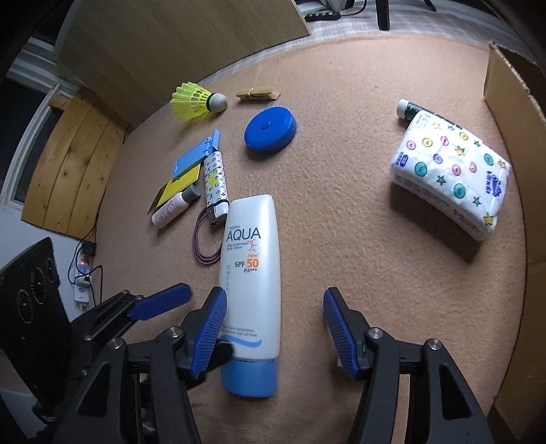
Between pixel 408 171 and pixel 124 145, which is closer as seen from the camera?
pixel 408 171

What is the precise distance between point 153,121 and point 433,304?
58.7cm

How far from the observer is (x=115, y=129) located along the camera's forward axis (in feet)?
1.575

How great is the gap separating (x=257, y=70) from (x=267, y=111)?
128 mm

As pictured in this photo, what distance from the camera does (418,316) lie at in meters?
0.097

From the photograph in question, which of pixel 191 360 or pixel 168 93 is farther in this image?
pixel 168 93

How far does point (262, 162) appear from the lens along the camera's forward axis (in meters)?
0.181

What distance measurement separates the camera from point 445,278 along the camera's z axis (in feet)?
0.307

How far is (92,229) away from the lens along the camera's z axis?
0.457 metres

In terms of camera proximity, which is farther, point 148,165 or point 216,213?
point 148,165

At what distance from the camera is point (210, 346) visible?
0.278 feet

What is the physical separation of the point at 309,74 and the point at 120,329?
0.309m

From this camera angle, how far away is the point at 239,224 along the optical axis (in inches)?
5.77

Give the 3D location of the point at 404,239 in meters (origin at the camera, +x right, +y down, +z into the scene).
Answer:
(0.081, 0.002, 0.112)

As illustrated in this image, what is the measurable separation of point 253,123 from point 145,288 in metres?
0.239

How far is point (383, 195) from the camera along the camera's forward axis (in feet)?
0.407

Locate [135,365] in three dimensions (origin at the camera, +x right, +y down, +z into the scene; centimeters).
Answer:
(-5.7, 5.3, 6.1)

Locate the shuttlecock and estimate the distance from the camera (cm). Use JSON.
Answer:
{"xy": [196, 101], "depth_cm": 22.3}
